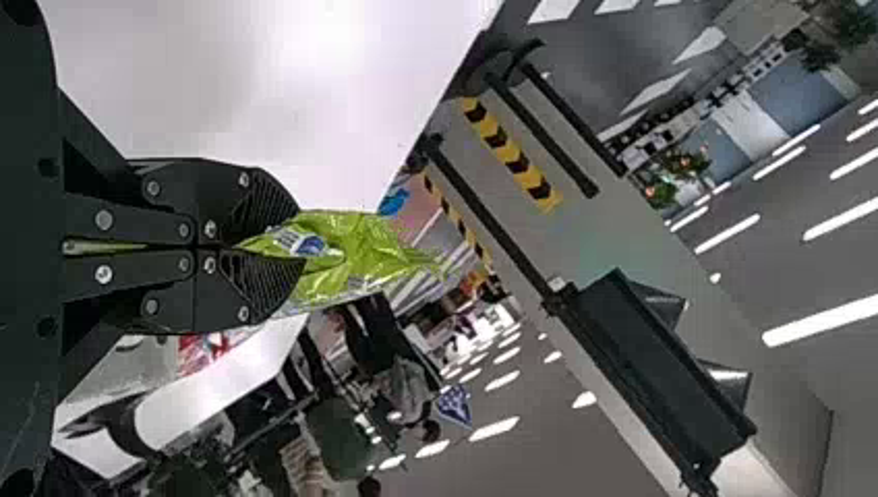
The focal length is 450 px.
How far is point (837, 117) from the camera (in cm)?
1058.1
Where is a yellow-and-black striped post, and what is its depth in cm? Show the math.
Position in the image: (547, 197)
Opposite edges: (462, 100), (554, 206)
Size in pixels = √((554 - 462)² + (206 - 100)²) = 140 px
Real size ≈ 79.3 cm
Depth = focal length × real size / size in pixels = 450 × 79.3 / 140 = 254.9 cm
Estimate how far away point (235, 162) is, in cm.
40.4
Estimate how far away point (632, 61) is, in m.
4.343
